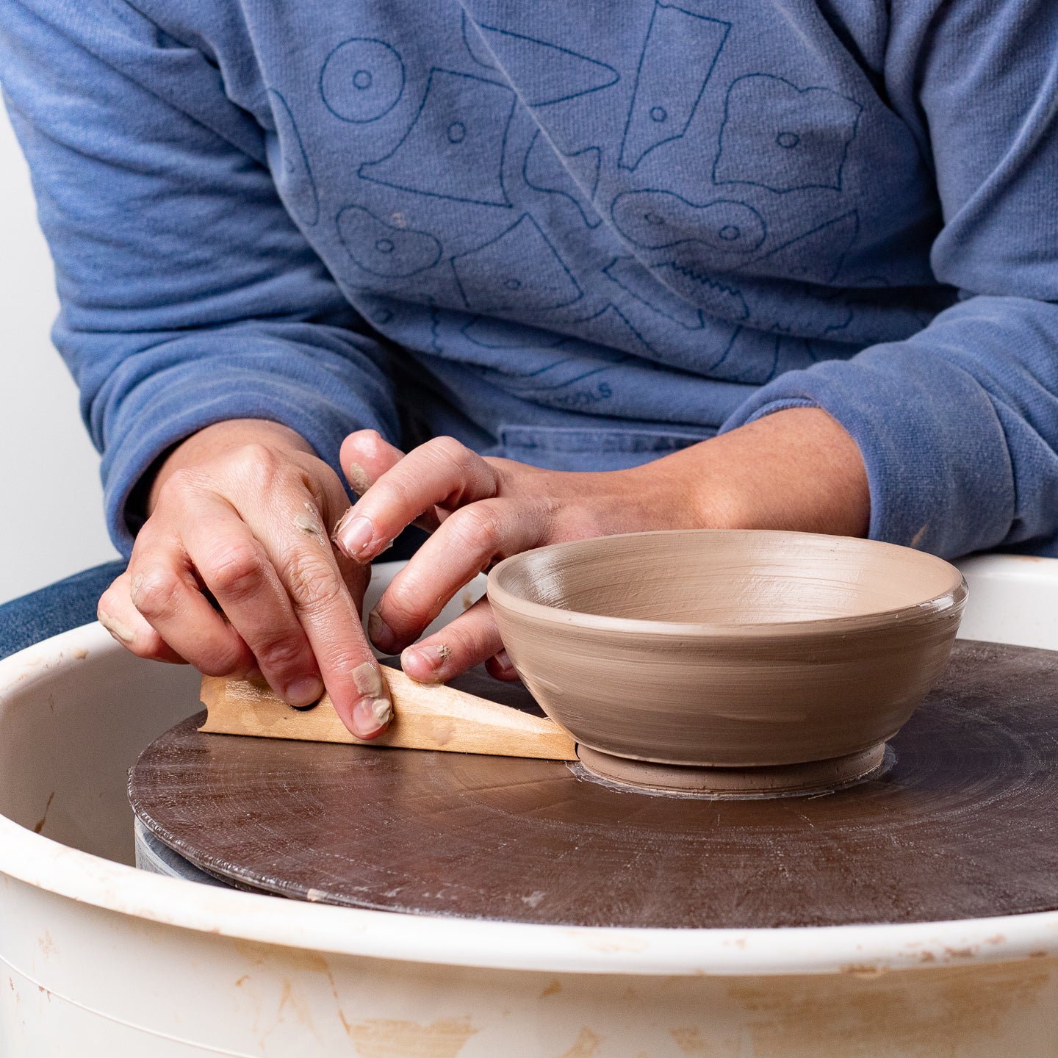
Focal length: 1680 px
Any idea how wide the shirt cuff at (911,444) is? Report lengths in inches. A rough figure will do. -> 4
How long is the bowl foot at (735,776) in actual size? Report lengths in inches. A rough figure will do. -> 4
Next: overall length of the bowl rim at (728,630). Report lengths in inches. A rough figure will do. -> 6
